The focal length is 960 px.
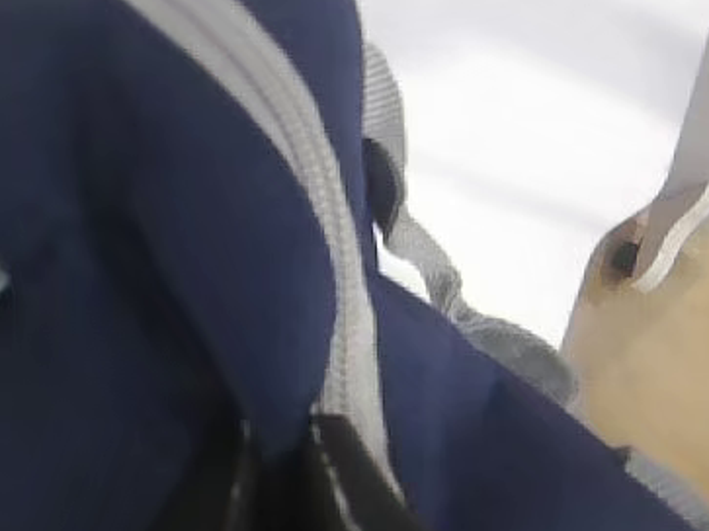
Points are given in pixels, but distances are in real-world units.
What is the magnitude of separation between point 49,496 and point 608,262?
1359 millimetres

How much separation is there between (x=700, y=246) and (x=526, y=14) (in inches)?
44.65

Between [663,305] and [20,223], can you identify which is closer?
[20,223]

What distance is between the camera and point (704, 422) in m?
1.414

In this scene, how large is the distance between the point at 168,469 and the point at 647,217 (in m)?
1.381

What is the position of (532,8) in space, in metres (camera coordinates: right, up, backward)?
(0.081, 0.119, -0.451)

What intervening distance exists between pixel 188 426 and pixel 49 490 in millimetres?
17

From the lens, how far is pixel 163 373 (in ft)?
0.353

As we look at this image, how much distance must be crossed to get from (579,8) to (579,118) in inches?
2.25

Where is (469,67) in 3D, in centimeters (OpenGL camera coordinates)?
(5.0, 8.7, -42.6)

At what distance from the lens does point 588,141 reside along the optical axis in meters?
0.445

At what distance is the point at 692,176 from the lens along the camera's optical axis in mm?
1341

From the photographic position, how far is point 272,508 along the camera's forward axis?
0.335 feet

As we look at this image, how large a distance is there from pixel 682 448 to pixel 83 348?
1388 mm

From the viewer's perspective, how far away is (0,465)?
4.18 inches

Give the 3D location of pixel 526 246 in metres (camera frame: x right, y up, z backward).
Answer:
(0.072, 0.008, -0.414)

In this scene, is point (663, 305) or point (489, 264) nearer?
point (489, 264)

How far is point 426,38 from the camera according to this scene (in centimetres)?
42.0

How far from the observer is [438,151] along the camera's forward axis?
1.337 feet

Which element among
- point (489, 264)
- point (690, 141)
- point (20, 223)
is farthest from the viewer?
point (690, 141)

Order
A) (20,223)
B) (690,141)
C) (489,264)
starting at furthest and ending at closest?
(690,141), (489,264), (20,223)

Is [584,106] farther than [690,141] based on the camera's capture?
No

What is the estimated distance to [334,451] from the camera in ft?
0.344
